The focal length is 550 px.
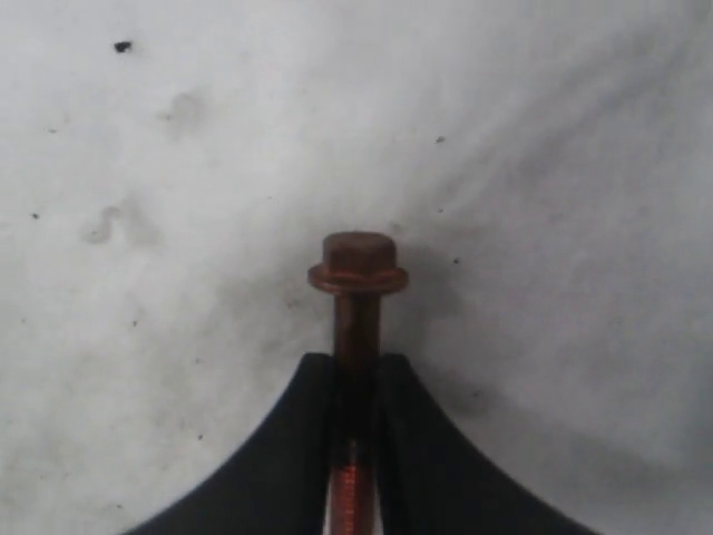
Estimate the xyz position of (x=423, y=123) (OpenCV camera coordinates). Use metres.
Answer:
(0.015, -0.027, 0.121)

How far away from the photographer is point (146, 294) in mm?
140

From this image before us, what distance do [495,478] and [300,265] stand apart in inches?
2.77

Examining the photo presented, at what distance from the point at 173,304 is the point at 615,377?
0.10m

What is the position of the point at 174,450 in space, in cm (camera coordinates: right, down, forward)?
(-4.7, 5.3, 14.2)

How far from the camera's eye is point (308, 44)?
4.93 inches

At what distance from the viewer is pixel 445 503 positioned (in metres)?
0.07

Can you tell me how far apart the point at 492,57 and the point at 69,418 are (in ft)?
0.46

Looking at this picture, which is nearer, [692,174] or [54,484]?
[692,174]

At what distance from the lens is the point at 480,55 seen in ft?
0.39

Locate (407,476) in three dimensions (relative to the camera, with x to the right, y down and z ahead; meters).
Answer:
(0.007, 0.032, 0.075)

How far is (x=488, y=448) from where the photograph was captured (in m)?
0.12

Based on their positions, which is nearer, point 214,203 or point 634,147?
point 634,147

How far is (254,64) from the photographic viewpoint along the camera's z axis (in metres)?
0.13

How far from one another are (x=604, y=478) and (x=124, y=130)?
13.7cm

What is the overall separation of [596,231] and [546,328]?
0.02 metres

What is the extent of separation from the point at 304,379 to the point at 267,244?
41mm

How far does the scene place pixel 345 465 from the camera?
10.7 cm

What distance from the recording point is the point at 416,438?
0.274 feet

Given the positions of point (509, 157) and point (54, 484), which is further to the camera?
point (54, 484)

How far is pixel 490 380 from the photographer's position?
123 millimetres
